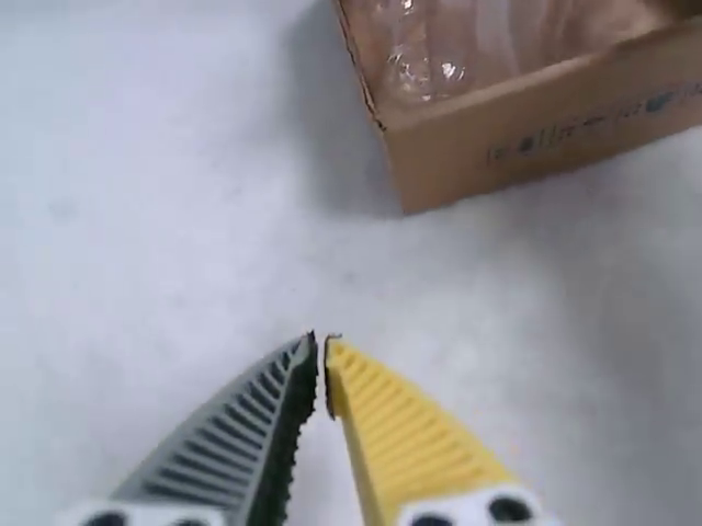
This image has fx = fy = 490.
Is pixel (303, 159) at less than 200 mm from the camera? nope
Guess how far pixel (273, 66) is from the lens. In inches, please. Estimated at 11.4 in.
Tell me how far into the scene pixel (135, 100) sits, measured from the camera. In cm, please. I'd estimate 30.3 cm.
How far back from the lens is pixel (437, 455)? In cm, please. Roughly 8.9 cm from the viewpoint.
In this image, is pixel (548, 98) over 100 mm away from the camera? yep
